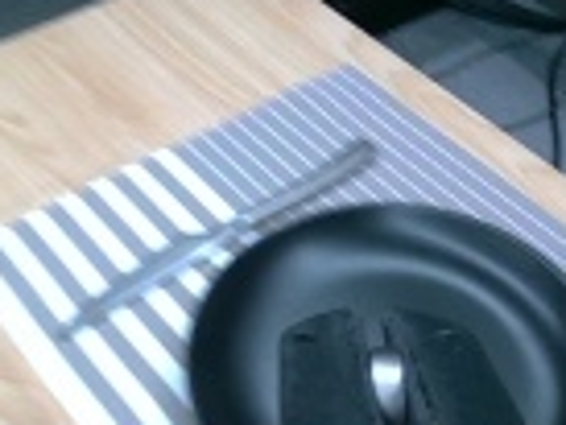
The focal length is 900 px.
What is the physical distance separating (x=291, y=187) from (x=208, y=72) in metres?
0.132

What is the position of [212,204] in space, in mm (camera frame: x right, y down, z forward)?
(-42, -4, 549)

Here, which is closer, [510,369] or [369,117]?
[510,369]

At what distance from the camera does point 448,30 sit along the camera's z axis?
1801 mm

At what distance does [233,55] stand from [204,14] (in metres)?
0.054

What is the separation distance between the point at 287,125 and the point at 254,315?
0.563 ft

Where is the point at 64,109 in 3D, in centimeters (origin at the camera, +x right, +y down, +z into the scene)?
(-14.5, -6.7, 60.9)

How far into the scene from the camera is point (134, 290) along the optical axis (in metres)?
0.498

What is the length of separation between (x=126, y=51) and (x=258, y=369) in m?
0.294

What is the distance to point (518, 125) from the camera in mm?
1608

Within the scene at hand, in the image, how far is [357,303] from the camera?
1.589 ft

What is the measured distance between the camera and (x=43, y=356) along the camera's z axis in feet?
1.533

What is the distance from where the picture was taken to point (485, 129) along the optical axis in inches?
23.60

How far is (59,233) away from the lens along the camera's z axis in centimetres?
52.9

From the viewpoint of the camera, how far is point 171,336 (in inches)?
18.84

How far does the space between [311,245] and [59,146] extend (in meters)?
0.189

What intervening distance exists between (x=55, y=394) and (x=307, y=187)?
0.196 meters

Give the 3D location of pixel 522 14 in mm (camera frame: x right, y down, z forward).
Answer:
(468, -382, 1803)

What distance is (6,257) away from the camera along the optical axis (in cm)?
51.6

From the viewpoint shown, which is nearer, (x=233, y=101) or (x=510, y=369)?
(x=510, y=369)
